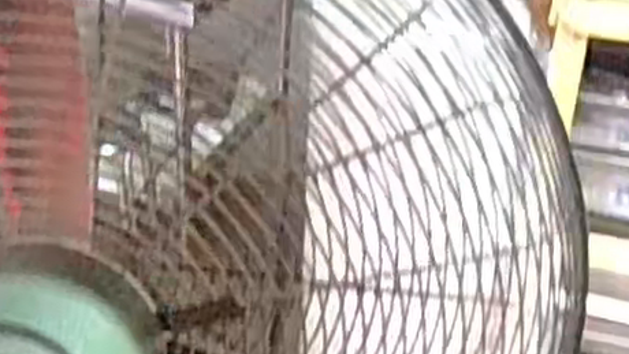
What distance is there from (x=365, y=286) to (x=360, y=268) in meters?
0.012

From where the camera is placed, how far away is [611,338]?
6.687 ft

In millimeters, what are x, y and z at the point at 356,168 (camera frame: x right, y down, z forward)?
(25, -5, 586)

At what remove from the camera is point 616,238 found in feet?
6.391

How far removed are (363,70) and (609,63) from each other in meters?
1.313

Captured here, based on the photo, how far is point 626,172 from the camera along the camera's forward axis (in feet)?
6.146

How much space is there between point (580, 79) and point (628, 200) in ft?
0.935

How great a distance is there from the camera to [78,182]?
2.028 feet

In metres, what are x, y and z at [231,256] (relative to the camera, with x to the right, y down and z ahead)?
(-0.051, 0.049, 0.602)

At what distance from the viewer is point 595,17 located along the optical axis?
1.727 m

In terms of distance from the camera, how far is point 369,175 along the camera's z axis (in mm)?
585

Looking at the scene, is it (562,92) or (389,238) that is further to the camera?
(562,92)

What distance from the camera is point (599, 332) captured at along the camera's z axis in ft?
6.704

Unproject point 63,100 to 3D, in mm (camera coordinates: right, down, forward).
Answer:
(-156, -48, 611)

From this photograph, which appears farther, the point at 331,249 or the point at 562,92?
the point at 562,92

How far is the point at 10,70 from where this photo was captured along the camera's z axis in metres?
0.598

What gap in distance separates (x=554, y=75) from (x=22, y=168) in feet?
4.445

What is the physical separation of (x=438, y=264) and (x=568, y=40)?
1258 mm

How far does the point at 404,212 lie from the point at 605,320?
1.568 meters

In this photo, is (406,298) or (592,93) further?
(592,93)

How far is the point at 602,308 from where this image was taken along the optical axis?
2.006m
